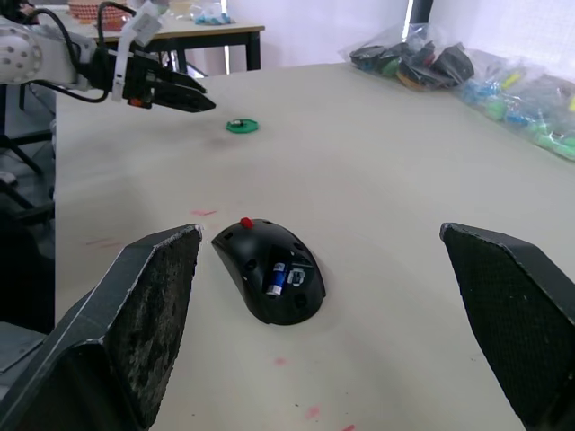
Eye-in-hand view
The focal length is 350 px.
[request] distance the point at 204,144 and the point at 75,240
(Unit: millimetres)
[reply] roughly 216 mm
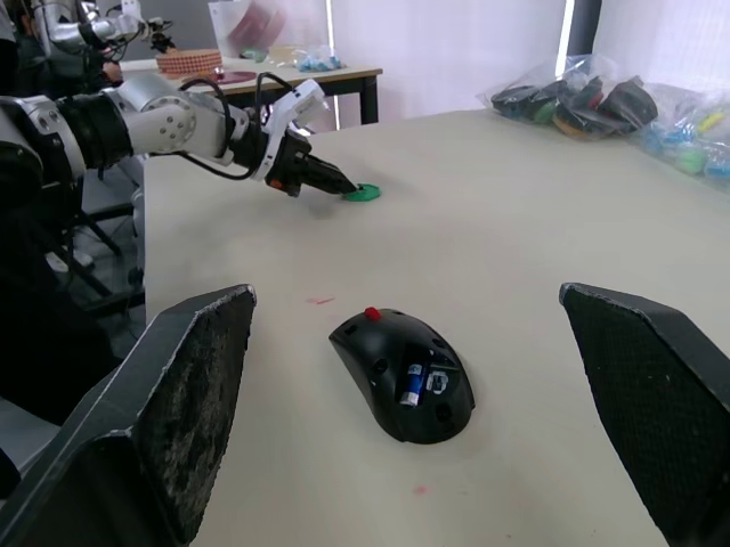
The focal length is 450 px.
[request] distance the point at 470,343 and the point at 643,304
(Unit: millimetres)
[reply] roughly 234 mm
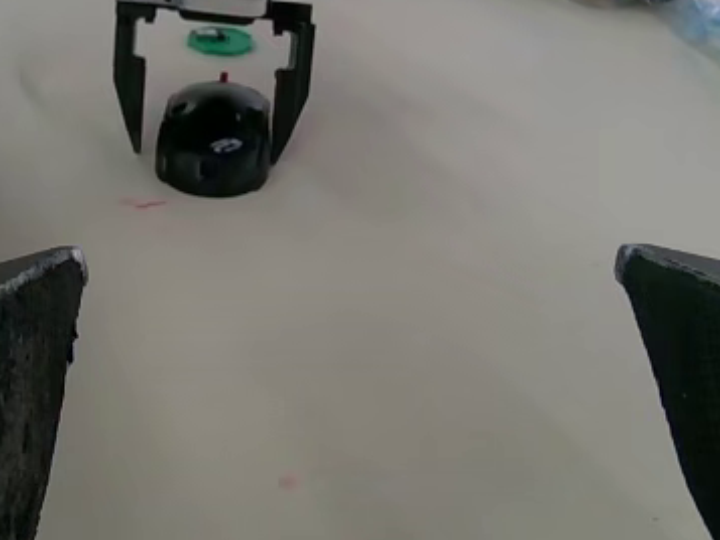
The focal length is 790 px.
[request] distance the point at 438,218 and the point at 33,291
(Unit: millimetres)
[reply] roughly 332 mm
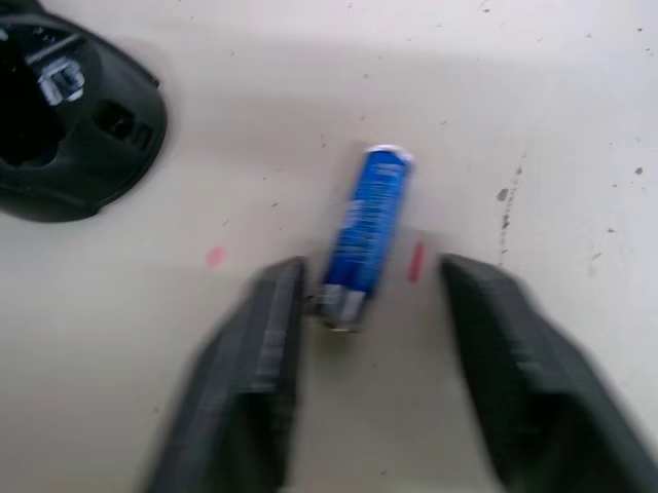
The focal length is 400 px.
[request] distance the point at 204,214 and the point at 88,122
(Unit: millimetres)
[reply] roughly 37 mm
